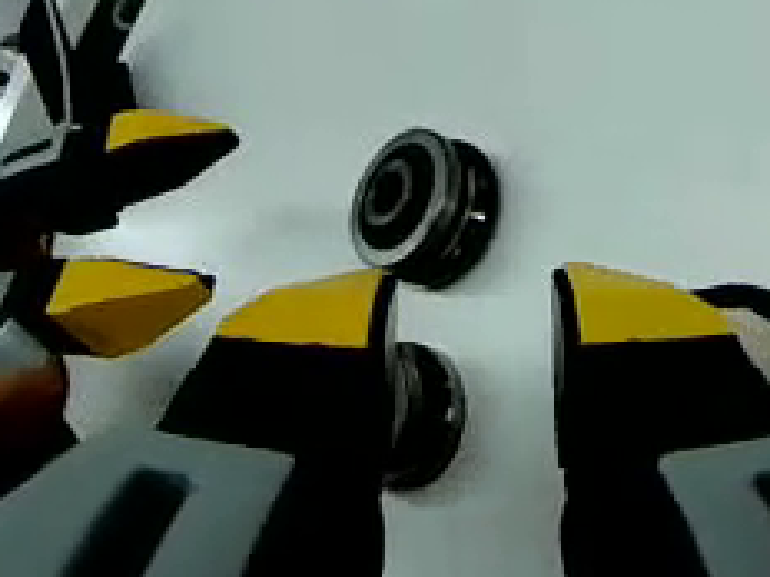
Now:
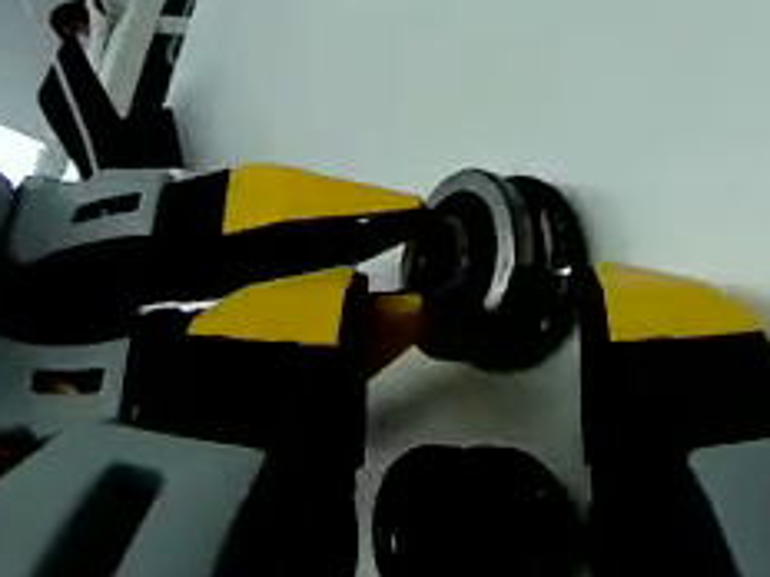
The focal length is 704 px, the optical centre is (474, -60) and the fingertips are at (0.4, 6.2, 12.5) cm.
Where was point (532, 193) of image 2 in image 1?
[465, 154]
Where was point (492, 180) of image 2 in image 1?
[438, 139]
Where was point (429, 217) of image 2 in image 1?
[383, 161]
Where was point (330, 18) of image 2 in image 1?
[303, 1]
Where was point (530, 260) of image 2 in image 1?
[455, 205]
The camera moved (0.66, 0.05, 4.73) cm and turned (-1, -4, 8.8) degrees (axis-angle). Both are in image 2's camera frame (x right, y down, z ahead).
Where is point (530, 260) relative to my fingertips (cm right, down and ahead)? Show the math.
Match in image 1: (455, 205)
Lens distortion: too large to triangulate
Depth ≈ 12.0 cm
Right of the camera ≈ 1.0 cm
Down from the camera ≈ 5.9 cm
Offset = (right, down, depth) − fingertips = (1.0, 5.9, 12.0) − (0.4, 6.2, 12.5) = (0.6, -0.3, -0.5) cm
Would closing now pinch that exact spot? yes
